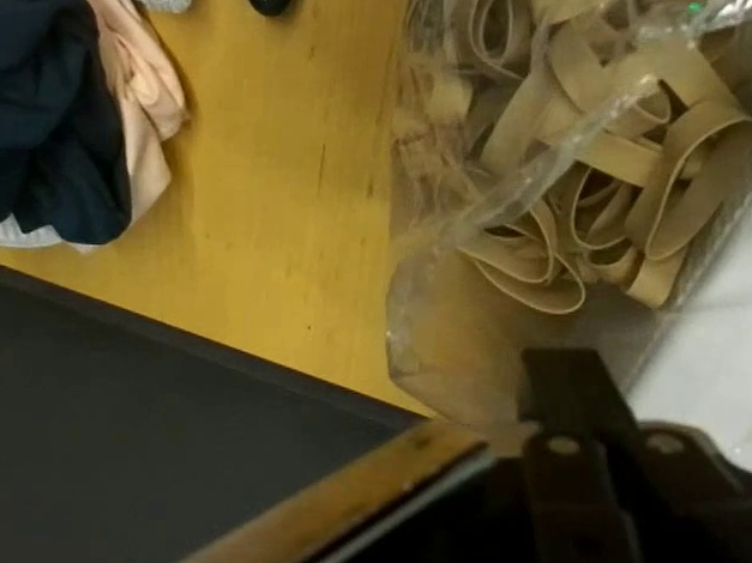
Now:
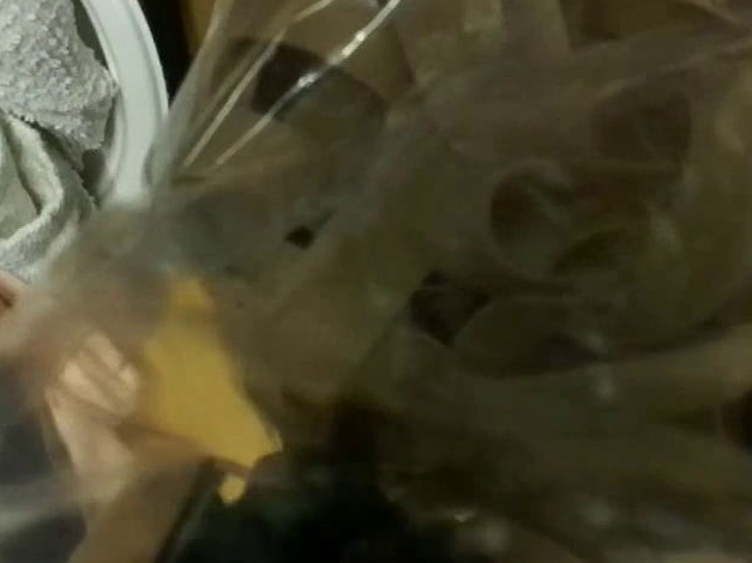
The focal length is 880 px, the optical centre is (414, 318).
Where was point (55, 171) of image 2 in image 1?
out of view
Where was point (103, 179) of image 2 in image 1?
out of view
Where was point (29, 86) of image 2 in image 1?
out of view
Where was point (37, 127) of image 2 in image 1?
out of view
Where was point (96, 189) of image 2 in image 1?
out of view
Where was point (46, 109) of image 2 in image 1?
out of view
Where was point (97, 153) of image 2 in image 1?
out of view
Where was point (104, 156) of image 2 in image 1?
out of view
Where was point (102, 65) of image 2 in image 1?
out of view
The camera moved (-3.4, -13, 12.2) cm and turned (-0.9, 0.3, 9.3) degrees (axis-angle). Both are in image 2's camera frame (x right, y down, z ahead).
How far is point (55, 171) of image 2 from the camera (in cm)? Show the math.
Match in image 1: out of view, so can't triangulate
Depth ≈ 26.8 cm
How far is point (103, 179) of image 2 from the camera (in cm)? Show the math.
Match in image 1: out of view, so can't triangulate
Depth ≈ 30.2 cm
